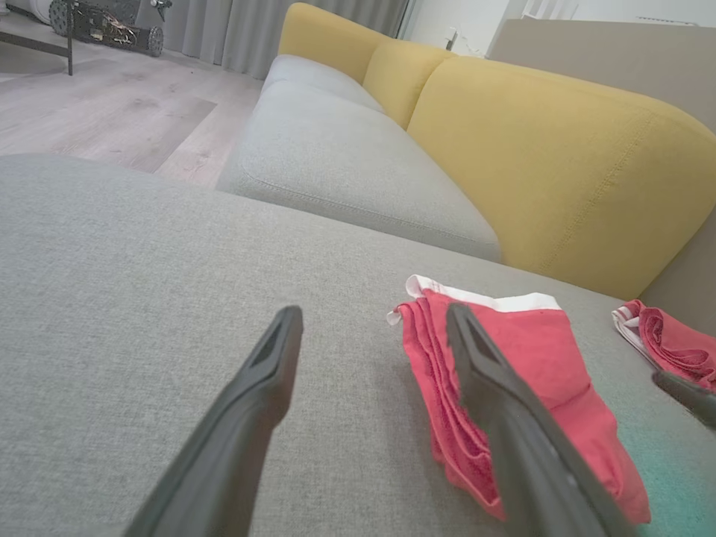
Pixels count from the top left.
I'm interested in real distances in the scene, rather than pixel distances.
The direct distance between the point at (432, 22) and the point at (335, 65) works out to 0.72 meters.
The point at (435, 347) is at a depth of 0.21 meters.
In camera coordinates, the point at (335, 512) has a depth of 0.17 meters.
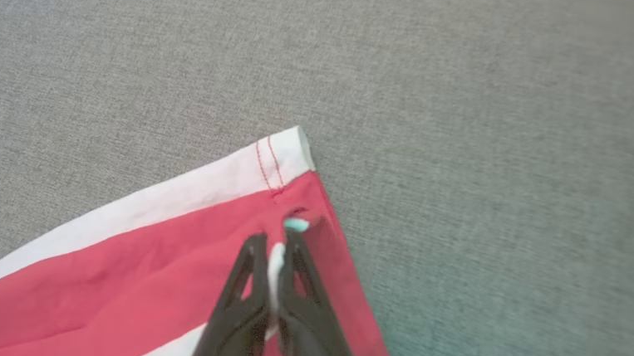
The direct distance between the point at (460, 49) and the point at (533, 58) works out to 0.03 meters.
The point at (153, 136) is at a depth of 0.18 meters.
In camera coordinates, the point at (578, 101) has a depth of 0.16 meters.
